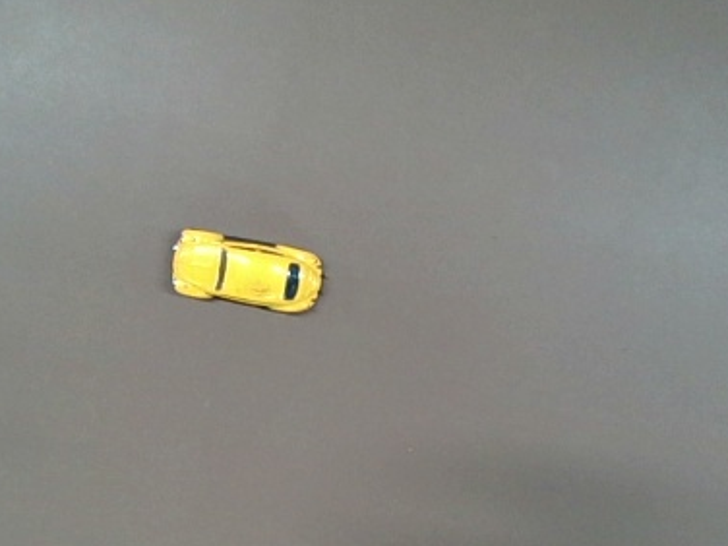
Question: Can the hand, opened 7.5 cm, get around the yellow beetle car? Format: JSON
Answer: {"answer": true}

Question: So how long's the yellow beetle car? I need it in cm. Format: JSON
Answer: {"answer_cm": 11}

